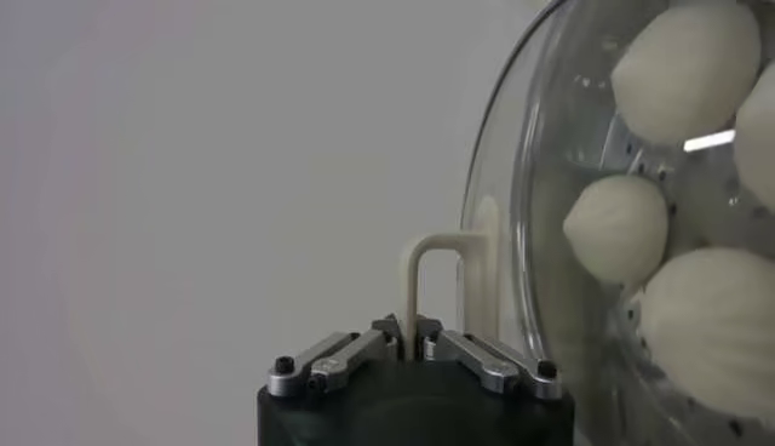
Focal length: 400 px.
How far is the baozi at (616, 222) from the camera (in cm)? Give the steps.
Real size: about 7.1 cm
Opposite edges: (604, 282), (626, 175)
Size in pixels = sqrt((626 - 604)^2 + (282 - 175)^2) = 109 px
Depth = focal length * real size / size in pixels = 400 * 7.1 / 109 = 26.1 cm
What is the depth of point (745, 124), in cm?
15.3
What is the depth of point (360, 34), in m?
0.552
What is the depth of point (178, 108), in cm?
52.5
